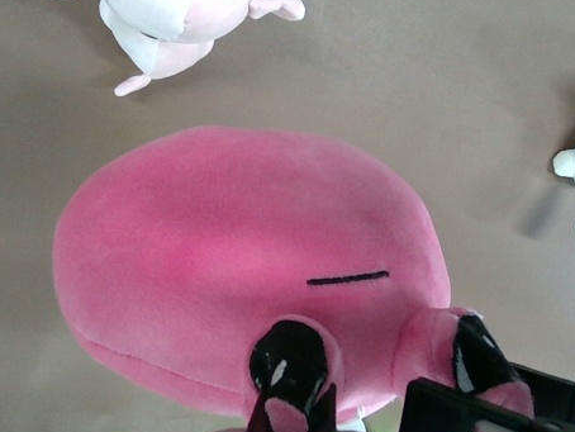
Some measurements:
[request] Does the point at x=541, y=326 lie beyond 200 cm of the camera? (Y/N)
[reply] N
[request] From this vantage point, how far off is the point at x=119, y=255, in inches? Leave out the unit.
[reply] 7.1
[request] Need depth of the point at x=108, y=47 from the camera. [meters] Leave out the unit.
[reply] 0.459
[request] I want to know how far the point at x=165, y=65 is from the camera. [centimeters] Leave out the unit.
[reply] 42.7
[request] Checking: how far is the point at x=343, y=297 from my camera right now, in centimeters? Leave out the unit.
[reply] 16.5
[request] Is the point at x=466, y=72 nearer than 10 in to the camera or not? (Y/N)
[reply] N
